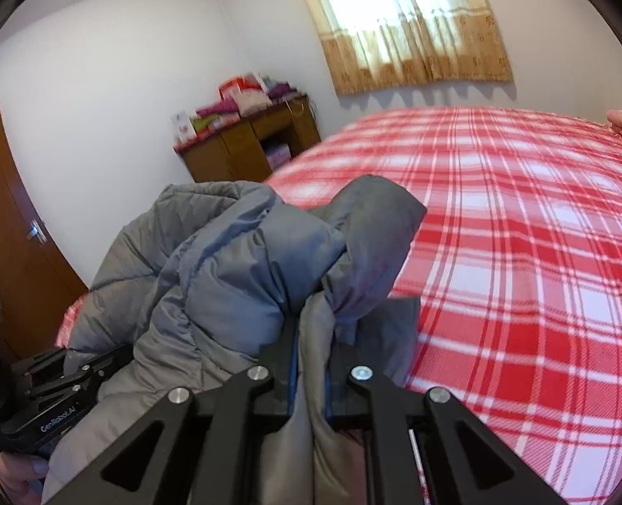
**Question:** Find the red plaid bed. Give the pixel, then the depth in inches.
**Answer:** 521,246, 8.6 inches

**Question:** How far away from the viewer does the jacket at 238,275 sit? Measure in inches. Just the number.
**Answer:** 4.5

